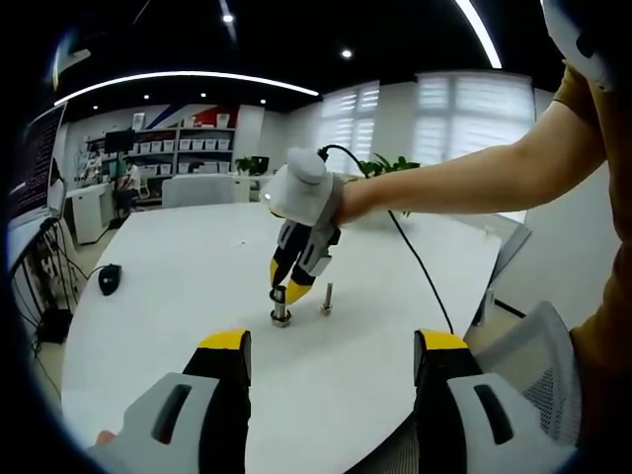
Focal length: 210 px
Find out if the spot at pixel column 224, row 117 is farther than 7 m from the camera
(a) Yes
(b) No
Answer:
(b) No
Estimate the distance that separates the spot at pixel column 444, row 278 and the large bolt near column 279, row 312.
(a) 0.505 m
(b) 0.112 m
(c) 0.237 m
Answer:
(a) 0.505 m
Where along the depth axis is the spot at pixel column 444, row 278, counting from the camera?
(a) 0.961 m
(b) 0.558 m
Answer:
(b) 0.558 m
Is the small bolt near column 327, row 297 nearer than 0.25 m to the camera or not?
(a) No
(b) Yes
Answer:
(a) No
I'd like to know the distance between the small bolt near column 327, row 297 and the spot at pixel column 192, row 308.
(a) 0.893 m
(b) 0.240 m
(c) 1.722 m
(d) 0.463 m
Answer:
(b) 0.240 m
